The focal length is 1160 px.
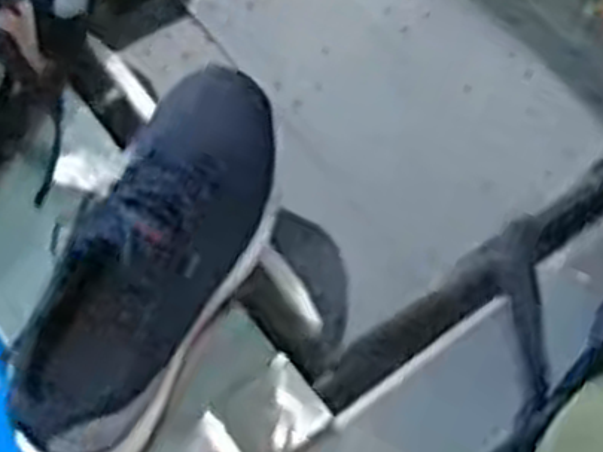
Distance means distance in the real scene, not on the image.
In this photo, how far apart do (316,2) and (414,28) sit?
0.095m

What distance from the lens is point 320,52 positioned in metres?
1.062

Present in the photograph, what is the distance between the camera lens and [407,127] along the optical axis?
41.09 inches

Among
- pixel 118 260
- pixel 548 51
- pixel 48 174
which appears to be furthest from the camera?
pixel 548 51

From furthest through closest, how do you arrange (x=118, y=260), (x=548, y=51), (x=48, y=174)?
(x=548, y=51)
(x=48, y=174)
(x=118, y=260)

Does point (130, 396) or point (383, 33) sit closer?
point (130, 396)

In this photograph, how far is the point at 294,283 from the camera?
0.916m

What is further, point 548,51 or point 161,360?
point 548,51

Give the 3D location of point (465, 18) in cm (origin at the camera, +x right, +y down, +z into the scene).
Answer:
(14.8, -18.8, 105.8)

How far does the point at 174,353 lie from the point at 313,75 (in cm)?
33.5

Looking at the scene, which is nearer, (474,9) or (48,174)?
(48,174)

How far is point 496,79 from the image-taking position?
1.037 metres

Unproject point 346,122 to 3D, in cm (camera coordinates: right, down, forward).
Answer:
(4.0, -9.3, 104.7)

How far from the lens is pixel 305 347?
92.9cm

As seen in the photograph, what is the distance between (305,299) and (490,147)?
23.1cm

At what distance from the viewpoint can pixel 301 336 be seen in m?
0.925

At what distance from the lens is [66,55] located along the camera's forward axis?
95.3cm

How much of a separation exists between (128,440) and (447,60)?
17.81 inches

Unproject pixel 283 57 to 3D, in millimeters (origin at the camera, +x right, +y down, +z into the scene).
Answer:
(-16, -155, 1063)

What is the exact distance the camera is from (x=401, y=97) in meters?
1.051

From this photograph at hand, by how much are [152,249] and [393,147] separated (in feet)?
1.090

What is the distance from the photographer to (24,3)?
0.931m

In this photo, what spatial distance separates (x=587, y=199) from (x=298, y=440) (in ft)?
0.958
